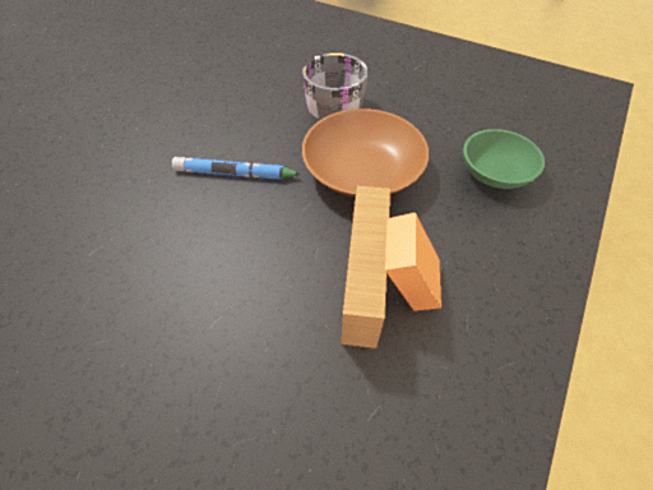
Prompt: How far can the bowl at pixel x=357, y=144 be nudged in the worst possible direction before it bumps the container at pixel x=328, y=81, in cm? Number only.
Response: 1.1

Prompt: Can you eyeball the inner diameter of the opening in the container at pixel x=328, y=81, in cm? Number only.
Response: 7.3

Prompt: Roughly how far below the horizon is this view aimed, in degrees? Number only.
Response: 55

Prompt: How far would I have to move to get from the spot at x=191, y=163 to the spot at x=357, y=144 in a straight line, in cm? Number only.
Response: 19.7

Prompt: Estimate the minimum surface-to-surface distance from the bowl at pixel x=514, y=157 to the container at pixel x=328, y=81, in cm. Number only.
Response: 14.0

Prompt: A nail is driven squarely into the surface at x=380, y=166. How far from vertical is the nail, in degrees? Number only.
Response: 0

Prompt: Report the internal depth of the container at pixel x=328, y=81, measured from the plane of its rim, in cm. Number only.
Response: 4.9

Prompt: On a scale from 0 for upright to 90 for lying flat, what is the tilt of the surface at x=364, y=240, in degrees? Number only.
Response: 90

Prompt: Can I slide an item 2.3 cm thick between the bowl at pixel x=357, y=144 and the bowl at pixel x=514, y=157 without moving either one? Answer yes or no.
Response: yes

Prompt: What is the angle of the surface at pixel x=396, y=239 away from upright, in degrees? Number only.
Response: 62

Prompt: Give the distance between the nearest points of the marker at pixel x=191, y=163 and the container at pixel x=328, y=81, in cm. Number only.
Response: 9.8

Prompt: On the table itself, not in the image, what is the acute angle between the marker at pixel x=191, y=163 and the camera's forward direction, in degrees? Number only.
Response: 82

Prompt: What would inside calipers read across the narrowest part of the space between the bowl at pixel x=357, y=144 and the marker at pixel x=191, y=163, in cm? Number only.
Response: 1.7

